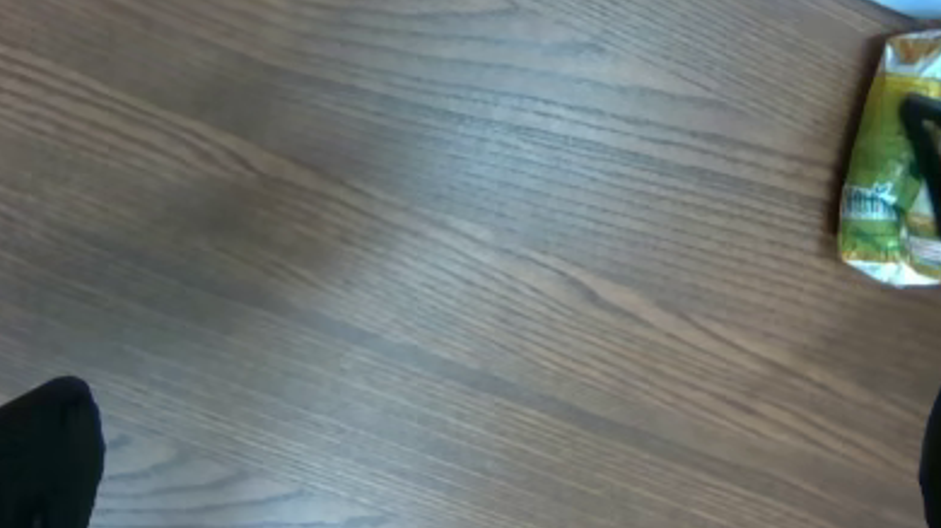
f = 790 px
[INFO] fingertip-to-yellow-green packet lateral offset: Right 0.22 metres
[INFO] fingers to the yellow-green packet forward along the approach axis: 0.30 metres
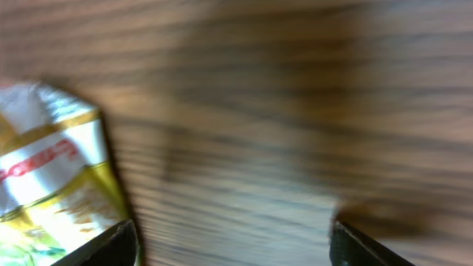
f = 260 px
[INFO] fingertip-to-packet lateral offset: Left 0.08 metres
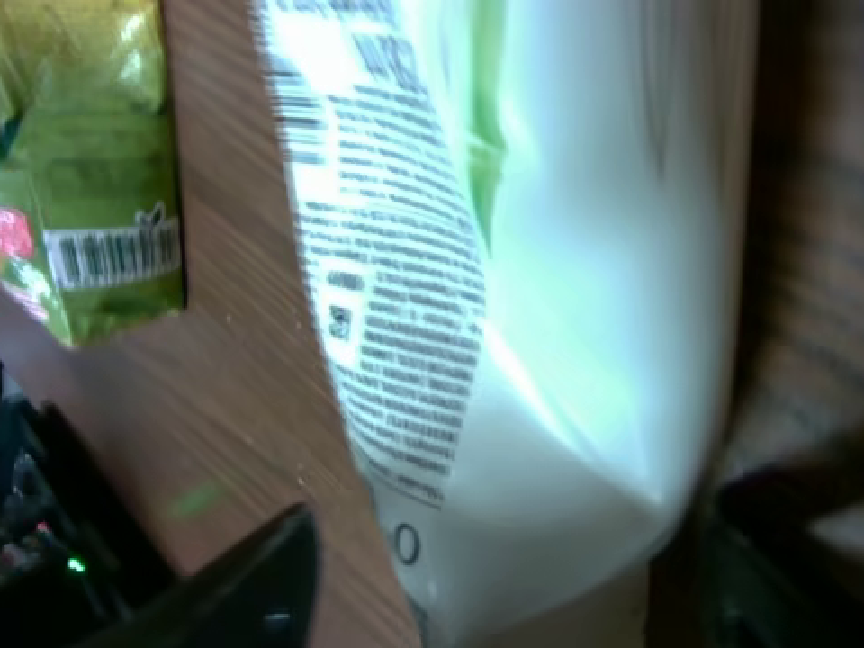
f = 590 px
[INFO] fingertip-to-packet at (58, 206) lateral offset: Left 0.13 metres
